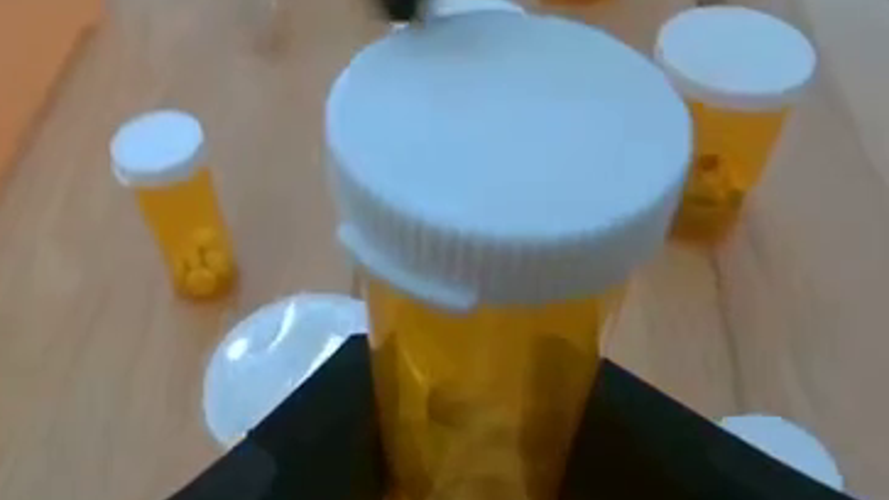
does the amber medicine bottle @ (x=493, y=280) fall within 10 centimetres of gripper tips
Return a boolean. True
